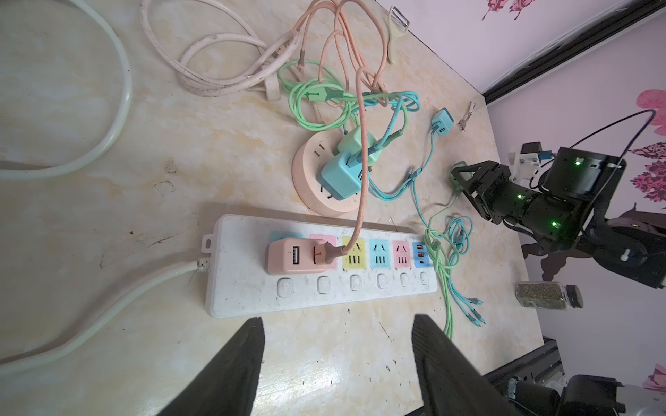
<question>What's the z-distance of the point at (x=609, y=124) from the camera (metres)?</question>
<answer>0.59 metres</answer>
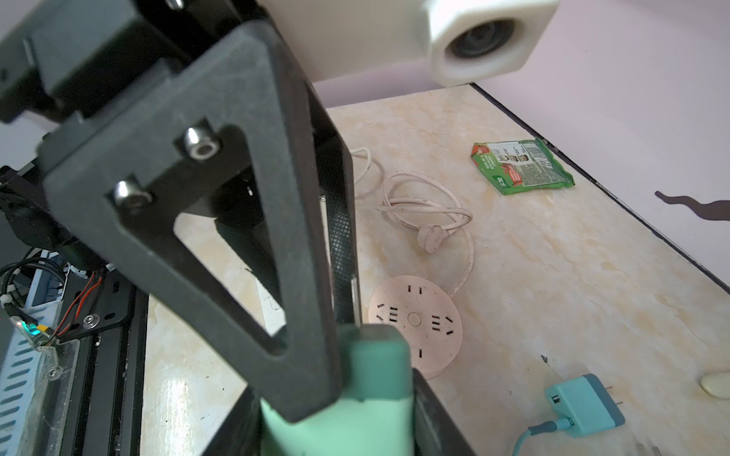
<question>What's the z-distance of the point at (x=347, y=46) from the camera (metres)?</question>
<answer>0.09 metres</answer>
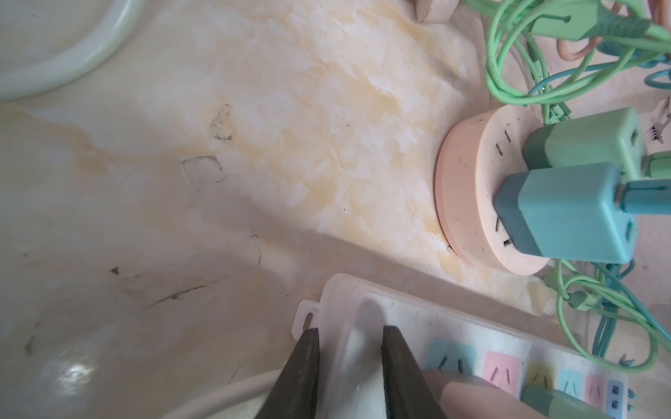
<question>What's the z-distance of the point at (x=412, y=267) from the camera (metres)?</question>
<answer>0.15 metres</answer>
